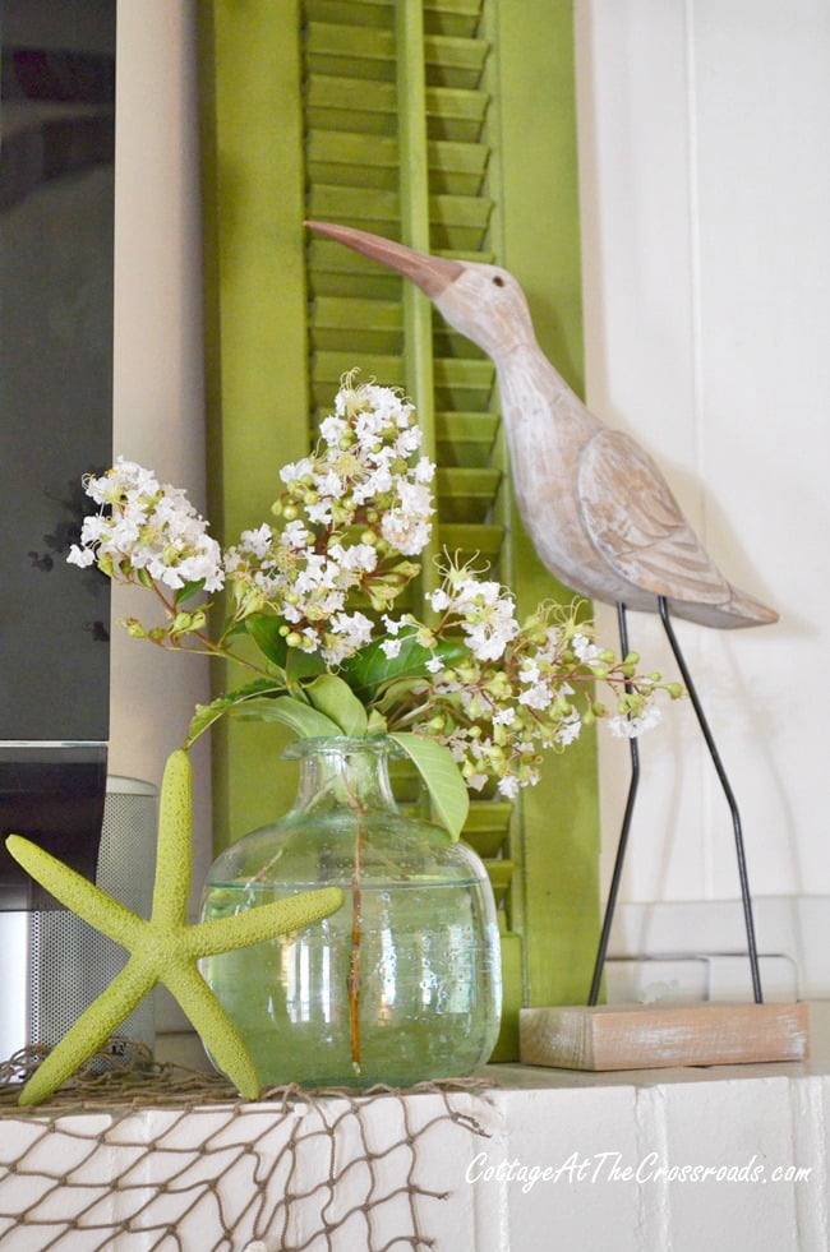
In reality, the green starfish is 18 cm wide.
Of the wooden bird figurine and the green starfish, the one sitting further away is the wooden bird figurine.
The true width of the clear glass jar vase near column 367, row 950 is 15 cm.
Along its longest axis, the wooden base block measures 15 cm.
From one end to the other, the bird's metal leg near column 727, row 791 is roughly 24 cm.
